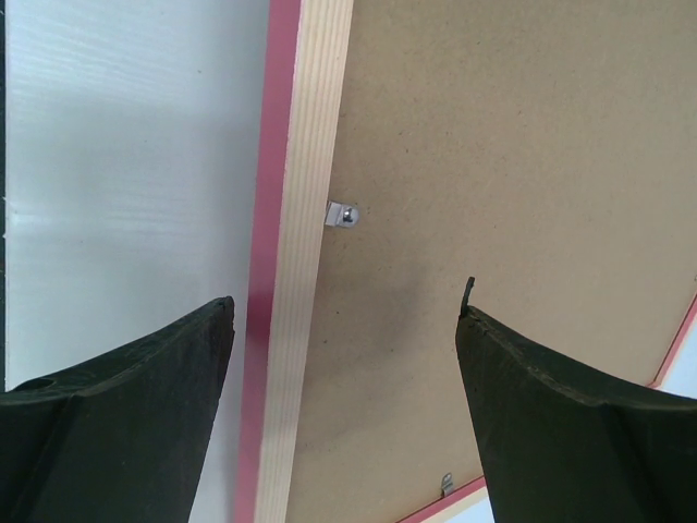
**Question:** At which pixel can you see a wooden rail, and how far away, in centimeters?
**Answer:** (x=310, y=272), 14.0cm

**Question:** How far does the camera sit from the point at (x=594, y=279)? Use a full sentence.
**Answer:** The camera sees the point at (x=594, y=279) at a depth of 29.0cm.

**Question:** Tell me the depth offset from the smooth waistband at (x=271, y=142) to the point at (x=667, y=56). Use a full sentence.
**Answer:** I don't see the smooth waistband anywhere in the frame.

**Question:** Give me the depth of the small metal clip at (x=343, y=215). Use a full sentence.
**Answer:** From the lens, the small metal clip at (x=343, y=215) is about 15.5cm away.

